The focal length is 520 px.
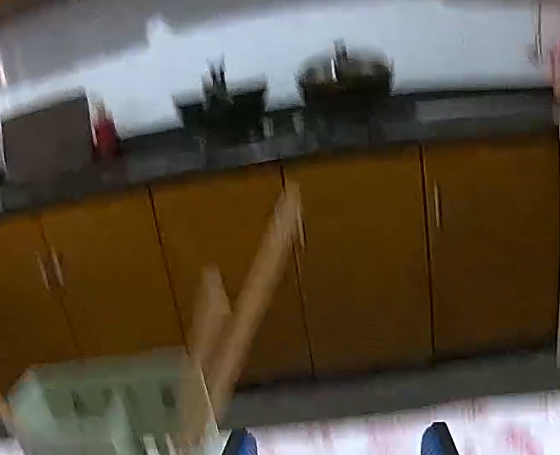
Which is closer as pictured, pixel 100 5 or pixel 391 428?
pixel 391 428

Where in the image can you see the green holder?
(106,428)

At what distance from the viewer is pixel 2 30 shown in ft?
6.331

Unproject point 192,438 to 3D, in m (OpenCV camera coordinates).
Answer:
(-0.058, 0.131, 0.308)

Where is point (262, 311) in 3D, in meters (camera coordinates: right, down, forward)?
(-0.054, 0.251, 1.551)

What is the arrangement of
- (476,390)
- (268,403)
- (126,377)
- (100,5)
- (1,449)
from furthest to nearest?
(100,5) → (268,403) → (476,390) → (1,449) → (126,377)

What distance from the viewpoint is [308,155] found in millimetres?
1415

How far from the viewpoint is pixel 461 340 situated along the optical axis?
154.2cm

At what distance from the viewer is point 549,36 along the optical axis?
1.771 m

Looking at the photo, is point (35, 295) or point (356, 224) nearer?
point (356, 224)

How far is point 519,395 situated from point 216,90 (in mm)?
1270

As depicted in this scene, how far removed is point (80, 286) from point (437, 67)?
1476mm

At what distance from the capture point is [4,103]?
79.05 inches

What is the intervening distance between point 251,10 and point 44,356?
56.87 inches

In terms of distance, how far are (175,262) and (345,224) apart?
508mm

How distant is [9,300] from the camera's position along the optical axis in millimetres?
1594

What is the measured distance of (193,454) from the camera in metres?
0.296

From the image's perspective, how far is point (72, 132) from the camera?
1970mm
